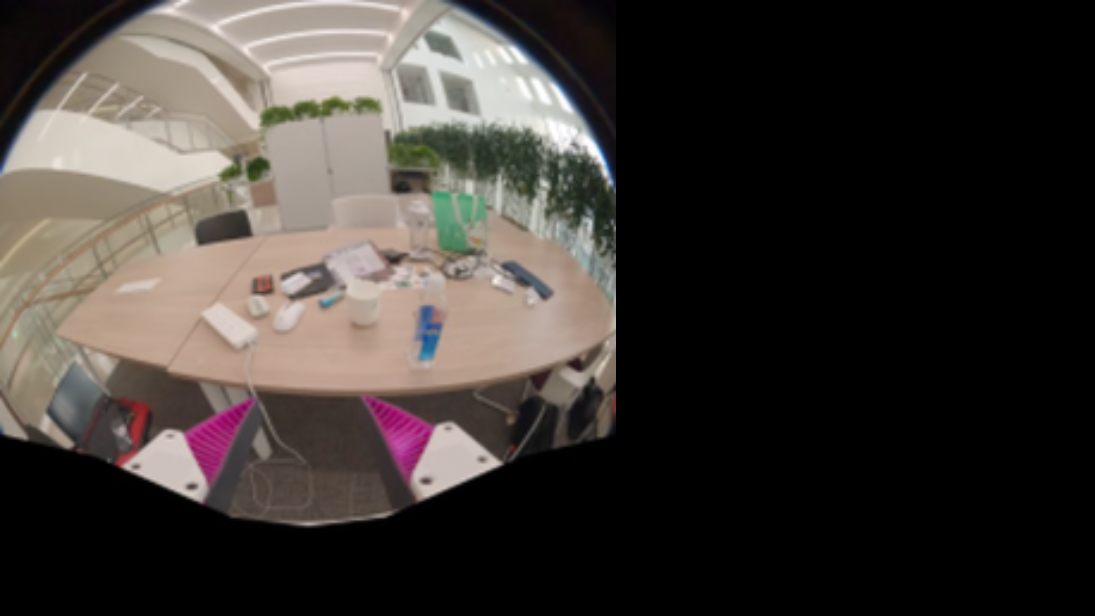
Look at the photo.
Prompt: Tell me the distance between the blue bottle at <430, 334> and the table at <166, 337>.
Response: ~75.9 cm

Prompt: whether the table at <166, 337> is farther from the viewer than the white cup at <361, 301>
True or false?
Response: true

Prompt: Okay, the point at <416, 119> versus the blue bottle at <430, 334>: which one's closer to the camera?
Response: the blue bottle at <430, 334>

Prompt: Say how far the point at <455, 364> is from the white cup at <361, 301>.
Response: ~27.0 cm

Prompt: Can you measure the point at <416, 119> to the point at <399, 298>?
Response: ~715.7 cm

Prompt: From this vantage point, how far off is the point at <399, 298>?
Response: ~69.0 cm

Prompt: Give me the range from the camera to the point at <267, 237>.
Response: ~133.8 cm

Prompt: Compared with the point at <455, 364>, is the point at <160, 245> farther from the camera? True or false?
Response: true

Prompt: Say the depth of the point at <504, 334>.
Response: ~48.5 cm

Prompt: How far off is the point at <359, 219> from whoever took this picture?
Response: ~128.3 cm

